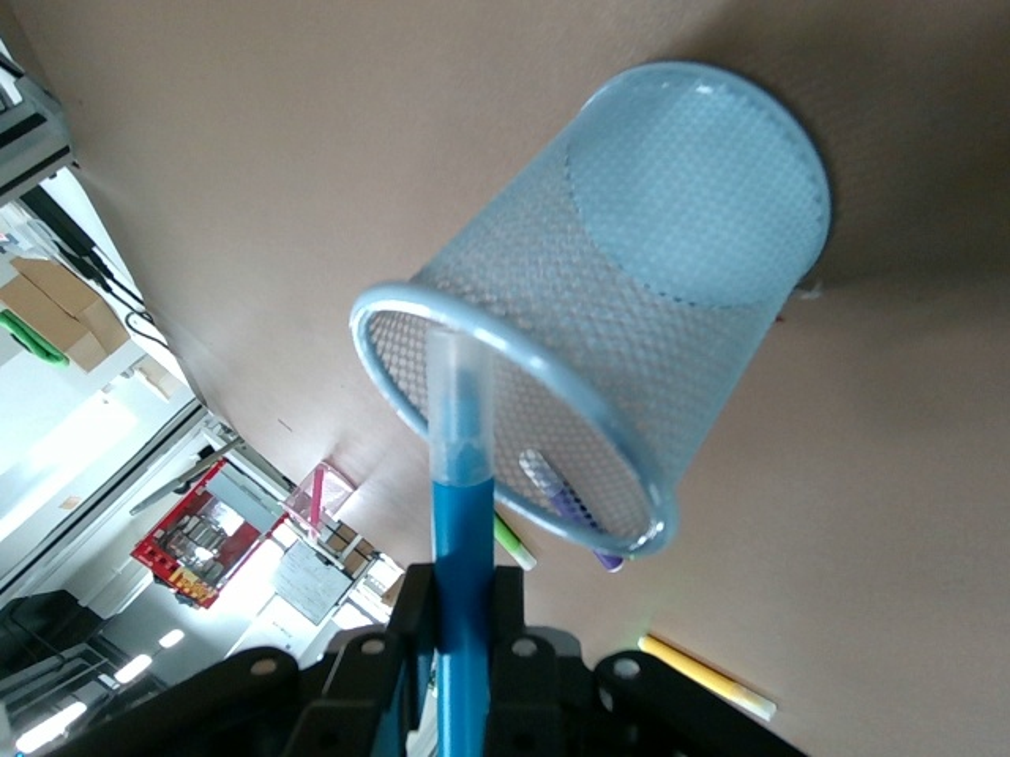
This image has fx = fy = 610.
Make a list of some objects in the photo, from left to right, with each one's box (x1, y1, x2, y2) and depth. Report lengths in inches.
1. clear plastic box: [282, 462, 355, 539]; 40.4 in
2. mesh pen cup: [352, 63, 830, 555]; 4.5 in
3. green marker: [494, 513, 537, 571]; 23.8 in
4. purple marker: [519, 449, 623, 572]; 6.8 in

